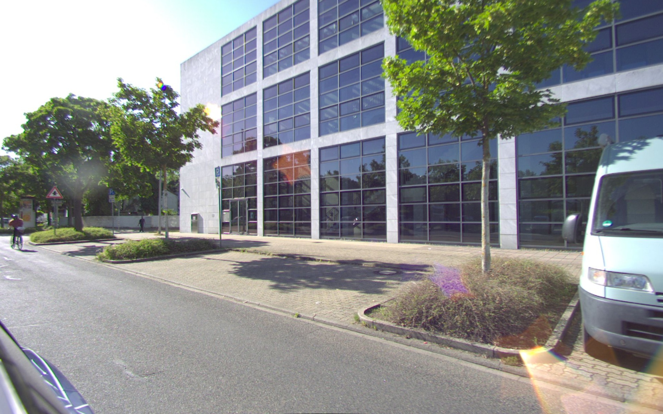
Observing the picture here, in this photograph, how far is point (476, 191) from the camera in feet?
111

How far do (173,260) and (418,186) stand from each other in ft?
35.6

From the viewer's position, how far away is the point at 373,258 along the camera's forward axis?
11.4m

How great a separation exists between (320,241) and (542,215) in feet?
36.5

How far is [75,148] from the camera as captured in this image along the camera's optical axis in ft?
64.2

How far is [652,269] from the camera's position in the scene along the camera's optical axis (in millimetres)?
2948

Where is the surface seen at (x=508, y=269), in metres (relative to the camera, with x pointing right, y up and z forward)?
(3.21, -1.08, 6.07)

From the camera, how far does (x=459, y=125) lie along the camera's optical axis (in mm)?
5675

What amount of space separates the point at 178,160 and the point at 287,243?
728 cm

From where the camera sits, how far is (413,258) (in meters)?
11.5

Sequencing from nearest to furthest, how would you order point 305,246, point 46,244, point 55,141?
point 305,246
point 55,141
point 46,244

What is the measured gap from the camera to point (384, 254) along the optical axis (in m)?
12.6

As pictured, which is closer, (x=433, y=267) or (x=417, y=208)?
(x=433, y=267)

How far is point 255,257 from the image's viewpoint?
12.8 meters

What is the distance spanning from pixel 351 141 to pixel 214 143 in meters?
14.0

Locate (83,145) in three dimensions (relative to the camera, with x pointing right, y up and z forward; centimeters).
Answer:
(-1431, 347, 2029)

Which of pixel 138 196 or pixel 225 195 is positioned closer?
pixel 138 196

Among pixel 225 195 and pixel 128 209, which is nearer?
pixel 225 195

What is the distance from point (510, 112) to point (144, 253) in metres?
12.2

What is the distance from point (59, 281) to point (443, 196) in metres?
41.4

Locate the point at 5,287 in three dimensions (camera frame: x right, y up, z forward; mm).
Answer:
(-7213, -1780, 7733)

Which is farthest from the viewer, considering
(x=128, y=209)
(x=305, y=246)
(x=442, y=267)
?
(x=128, y=209)

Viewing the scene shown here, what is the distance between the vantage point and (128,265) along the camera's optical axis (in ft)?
37.8
